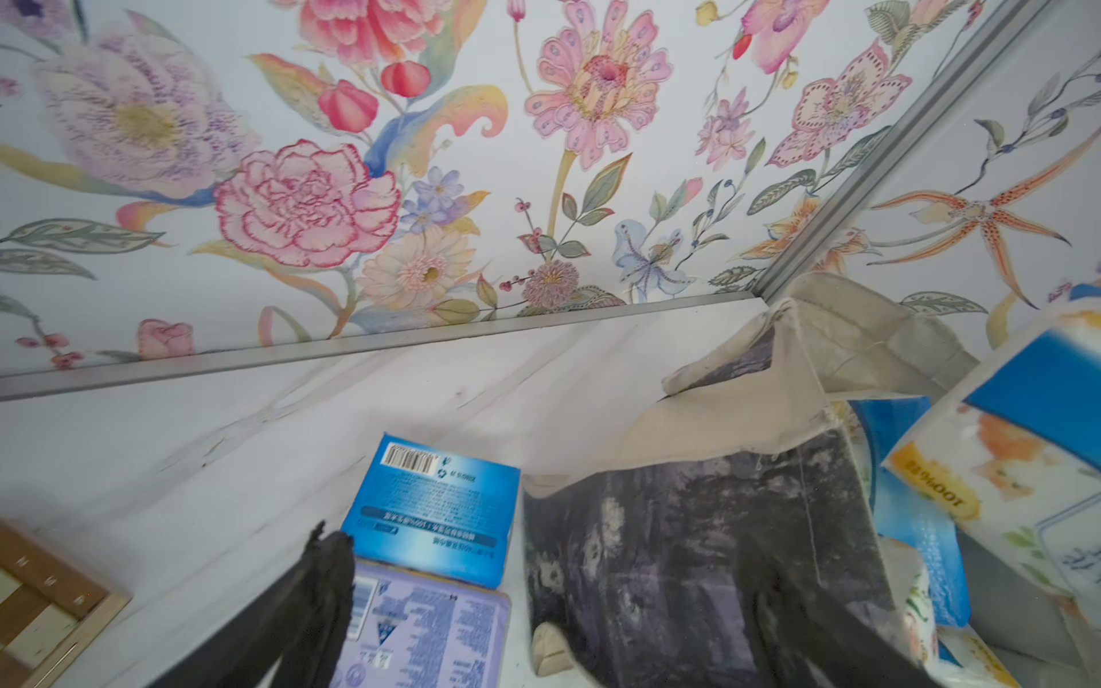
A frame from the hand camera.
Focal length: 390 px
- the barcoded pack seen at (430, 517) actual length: 12.9 cm
